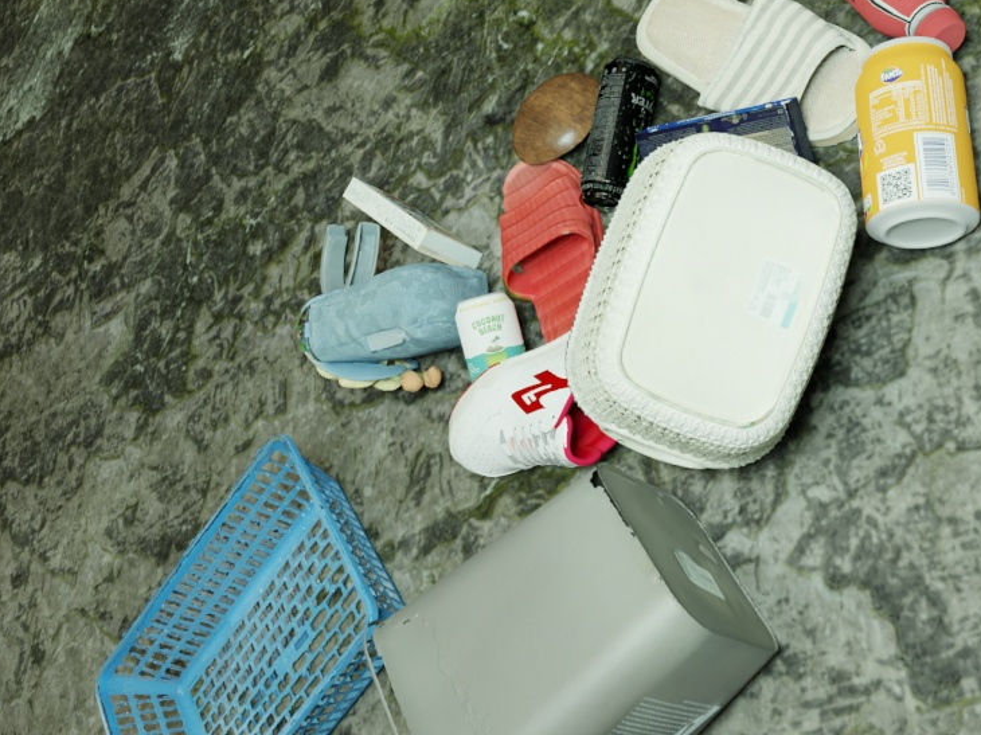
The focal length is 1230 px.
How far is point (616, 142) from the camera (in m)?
1.09
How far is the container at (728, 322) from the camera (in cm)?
89.3
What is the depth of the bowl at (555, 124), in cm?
118.8
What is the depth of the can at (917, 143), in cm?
90.3
